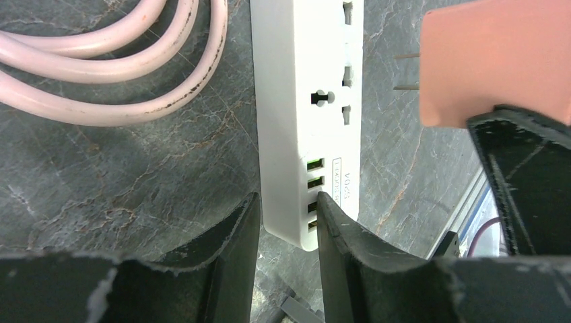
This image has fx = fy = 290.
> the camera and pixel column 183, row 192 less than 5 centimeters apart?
No
